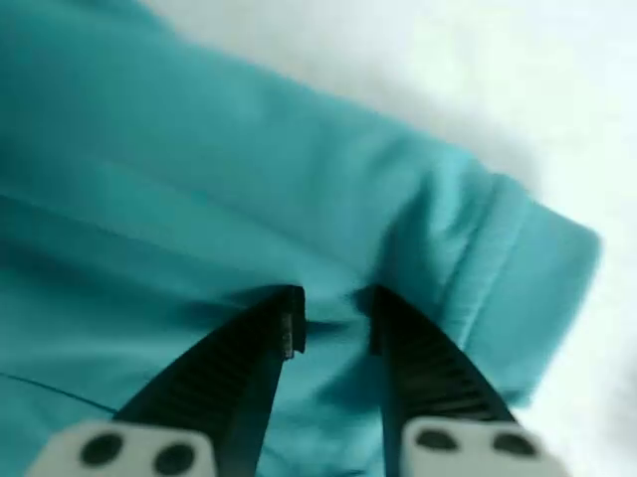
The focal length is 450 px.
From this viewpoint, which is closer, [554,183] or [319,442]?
[554,183]

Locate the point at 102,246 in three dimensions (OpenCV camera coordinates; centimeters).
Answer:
(-5.9, 0.2, 11.8)

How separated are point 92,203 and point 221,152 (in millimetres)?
36

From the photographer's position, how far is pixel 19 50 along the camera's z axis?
10.0 centimetres

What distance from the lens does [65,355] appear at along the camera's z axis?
0.129 metres

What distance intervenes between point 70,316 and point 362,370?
8.3 cm

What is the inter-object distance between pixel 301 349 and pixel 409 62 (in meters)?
0.079

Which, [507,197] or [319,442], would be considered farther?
[319,442]

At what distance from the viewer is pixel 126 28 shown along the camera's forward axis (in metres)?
0.098

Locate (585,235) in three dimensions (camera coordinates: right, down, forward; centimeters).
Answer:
(6.4, -0.1, 11.2)

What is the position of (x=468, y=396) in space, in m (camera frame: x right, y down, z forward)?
(0.027, 0.031, 0.088)

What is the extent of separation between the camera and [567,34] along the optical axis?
0.097 meters

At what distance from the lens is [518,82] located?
101 millimetres

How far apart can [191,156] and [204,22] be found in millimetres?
30

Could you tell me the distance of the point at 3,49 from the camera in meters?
0.099

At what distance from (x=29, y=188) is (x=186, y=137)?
0.042m

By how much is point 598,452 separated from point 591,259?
0.224ft

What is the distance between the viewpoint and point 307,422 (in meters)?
0.137

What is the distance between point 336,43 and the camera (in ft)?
0.325

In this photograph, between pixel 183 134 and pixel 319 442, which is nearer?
pixel 183 134

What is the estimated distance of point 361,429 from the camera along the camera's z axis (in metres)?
0.137
